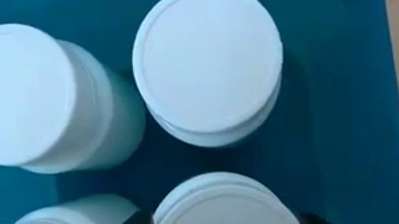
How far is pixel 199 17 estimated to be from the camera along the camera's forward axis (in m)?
0.103

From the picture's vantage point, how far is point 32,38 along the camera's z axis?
0.358 feet

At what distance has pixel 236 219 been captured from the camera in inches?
3.62

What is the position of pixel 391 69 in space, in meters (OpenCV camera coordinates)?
(0.069, -0.015, 0.158)

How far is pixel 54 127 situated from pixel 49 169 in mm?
18

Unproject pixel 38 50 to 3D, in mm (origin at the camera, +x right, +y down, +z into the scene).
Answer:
(-41, -15, 109)

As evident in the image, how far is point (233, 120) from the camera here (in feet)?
0.334

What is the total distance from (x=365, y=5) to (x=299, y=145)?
0.055 m

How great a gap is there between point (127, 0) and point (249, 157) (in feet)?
0.244

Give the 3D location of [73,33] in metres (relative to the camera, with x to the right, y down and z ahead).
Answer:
(-0.049, -0.030, 0.167)

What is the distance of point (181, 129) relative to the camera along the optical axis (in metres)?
0.106

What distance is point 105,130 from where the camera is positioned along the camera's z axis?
0.127 meters

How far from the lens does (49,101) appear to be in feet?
0.352

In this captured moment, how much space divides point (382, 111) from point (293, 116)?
3.2 centimetres

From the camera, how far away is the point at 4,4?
0.566ft

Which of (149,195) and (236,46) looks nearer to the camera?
(236,46)

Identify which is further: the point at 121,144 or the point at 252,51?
the point at 121,144

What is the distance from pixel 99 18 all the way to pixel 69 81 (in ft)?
0.211

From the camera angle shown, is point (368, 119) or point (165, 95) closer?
point (165, 95)

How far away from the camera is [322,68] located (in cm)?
15.7

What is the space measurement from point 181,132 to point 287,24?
7.0cm
